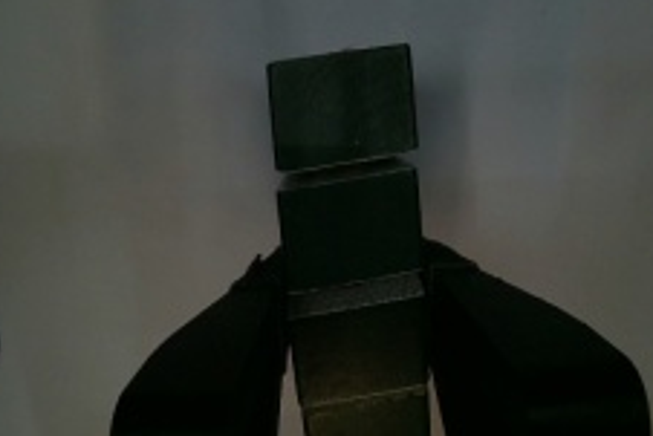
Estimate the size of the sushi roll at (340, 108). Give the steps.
True size ≈ 3.0 cm
Endpoints: (272, 116), (413, 100)
Size in the image = √((413 - 272)² + (116 - 100)²) = 142 px
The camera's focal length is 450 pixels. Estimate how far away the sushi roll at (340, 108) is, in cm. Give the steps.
Distance from the camera = focal length · true size / size in the image = 450 · 3.0 / 142 = 9.5 cm
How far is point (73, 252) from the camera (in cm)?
16.9
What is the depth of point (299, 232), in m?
0.10
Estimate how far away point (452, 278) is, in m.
0.11
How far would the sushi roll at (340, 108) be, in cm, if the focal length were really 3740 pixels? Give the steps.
Distance from the camera = focal length · true size / size in the image = 3740 · 3.0 / 142 = 79.0 cm
